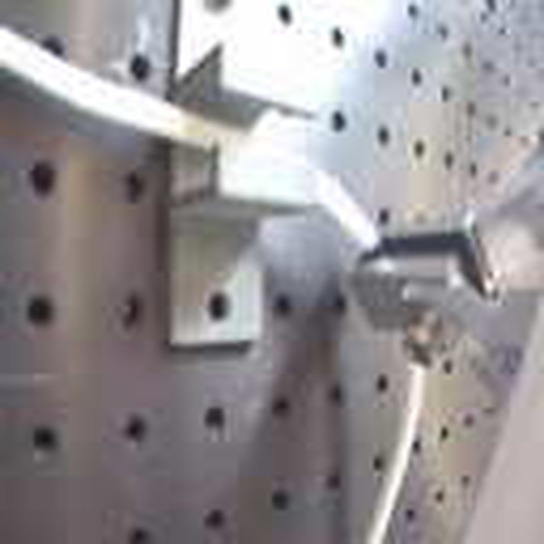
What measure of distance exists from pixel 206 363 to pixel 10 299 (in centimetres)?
5.5

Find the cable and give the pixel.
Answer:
[320,193]

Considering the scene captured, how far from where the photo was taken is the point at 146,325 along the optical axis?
115 millimetres

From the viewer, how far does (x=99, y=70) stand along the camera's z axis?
105 millimetres

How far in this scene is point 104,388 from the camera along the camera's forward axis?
107 millimetres

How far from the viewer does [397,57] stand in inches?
6.96

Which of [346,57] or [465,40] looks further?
[465,40]

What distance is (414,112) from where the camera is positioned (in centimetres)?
18.4

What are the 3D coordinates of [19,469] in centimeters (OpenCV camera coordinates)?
(-6.3, 3.6, 9.4)

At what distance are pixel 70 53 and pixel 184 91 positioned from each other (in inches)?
1.25

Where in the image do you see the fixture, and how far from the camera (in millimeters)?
(223, 223), 124 millimeters

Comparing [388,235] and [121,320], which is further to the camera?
[388,235]

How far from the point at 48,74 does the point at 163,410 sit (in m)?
0.071

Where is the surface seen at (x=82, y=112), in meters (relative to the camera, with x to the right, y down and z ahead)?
(-0.049, -0.031, 0.103)

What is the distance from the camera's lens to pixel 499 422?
240 millimetres

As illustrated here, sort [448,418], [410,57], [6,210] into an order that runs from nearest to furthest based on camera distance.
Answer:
[6,210]
[410,57]
[448,418]

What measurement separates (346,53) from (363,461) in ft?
0.384

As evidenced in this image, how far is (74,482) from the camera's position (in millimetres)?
102

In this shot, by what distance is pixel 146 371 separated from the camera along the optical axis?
11.4cm
